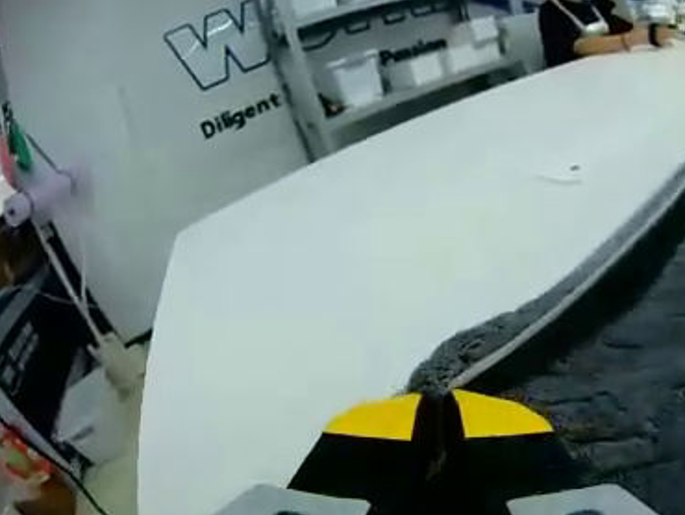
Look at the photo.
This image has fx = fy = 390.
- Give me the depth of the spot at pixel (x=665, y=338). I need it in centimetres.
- Roughly 13.7 cm.
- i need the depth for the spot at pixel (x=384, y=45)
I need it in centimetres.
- Roughly 245.0 cm.
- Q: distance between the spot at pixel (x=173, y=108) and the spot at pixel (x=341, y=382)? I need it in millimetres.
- Roughly 2366 mm.
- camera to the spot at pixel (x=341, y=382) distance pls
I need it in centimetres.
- Roughly 24.1 cm.
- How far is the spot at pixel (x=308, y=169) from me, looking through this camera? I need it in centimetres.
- Roughly 84.7 cm.
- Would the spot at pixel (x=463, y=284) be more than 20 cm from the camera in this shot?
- Yes.
